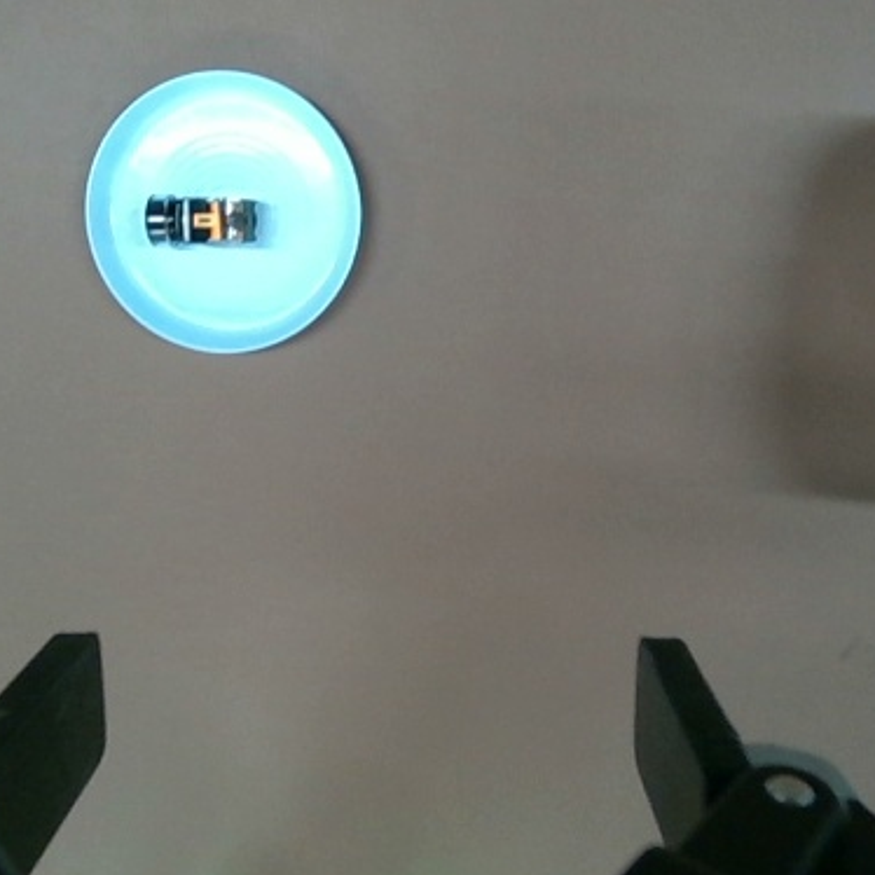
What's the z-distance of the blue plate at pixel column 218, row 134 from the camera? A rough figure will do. About 24 inches.
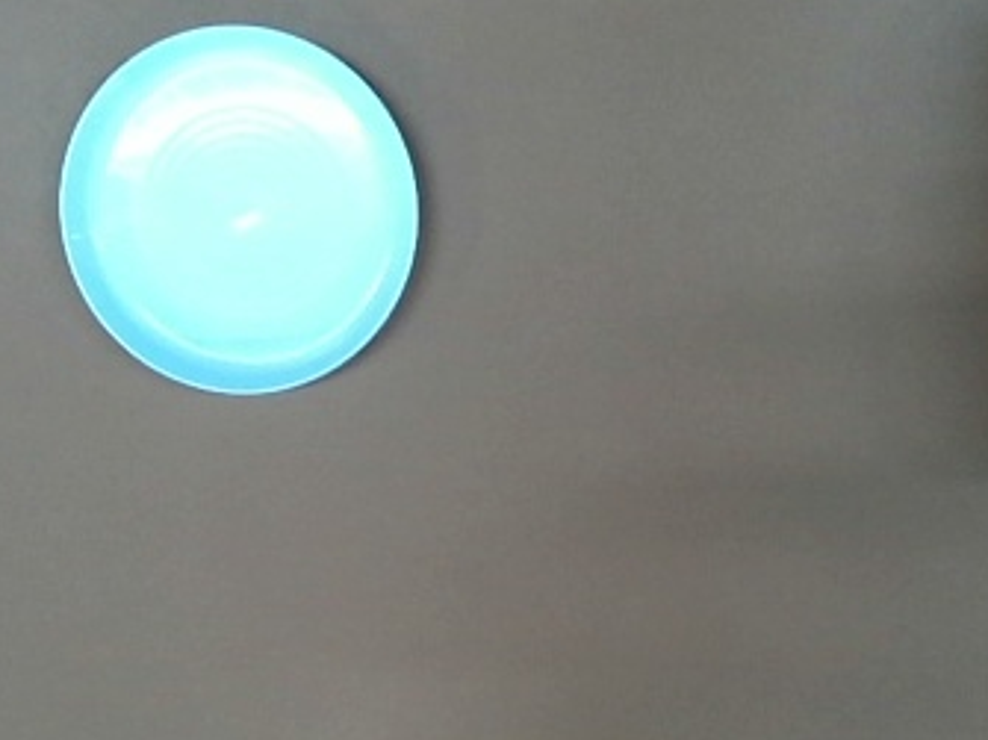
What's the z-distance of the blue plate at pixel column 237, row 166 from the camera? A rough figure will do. About 23 inches.
